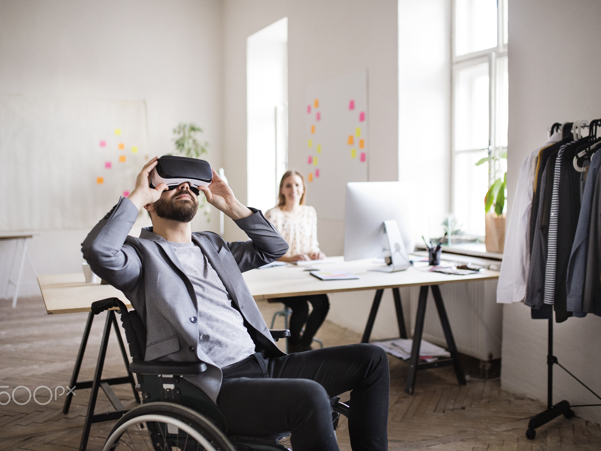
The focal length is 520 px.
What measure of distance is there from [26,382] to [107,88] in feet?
12.7

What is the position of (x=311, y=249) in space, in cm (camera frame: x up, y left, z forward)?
(-18, -9, 396)

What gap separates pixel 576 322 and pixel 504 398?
1.97ft

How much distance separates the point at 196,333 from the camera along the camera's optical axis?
159 cm

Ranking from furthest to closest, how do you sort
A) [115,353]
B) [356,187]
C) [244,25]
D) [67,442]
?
[244,25], [115,353], [356,187], [67,442]

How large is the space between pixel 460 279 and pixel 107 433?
1949mm

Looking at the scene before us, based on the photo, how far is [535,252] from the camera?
2482 mm

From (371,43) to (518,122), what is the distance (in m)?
1.54

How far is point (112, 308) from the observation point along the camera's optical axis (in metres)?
2.03

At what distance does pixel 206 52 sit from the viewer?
21.7ft

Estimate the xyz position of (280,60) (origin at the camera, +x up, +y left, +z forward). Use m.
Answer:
(1.96, 0.23, 6.23)

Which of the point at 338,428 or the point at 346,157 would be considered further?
the point at 346,157

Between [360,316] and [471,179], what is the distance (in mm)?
1423

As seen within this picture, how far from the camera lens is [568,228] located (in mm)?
2388

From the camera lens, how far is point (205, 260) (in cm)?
184

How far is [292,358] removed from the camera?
181cm

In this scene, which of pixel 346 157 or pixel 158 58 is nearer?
pixel 346 157

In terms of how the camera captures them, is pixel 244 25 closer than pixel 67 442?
No

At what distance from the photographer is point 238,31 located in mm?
6244

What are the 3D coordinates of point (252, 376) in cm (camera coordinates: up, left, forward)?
(-49, 16, 170)

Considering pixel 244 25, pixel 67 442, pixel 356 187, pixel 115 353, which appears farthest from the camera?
pixel 244 25

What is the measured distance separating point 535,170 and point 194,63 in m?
5.01

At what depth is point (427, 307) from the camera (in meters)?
3.78
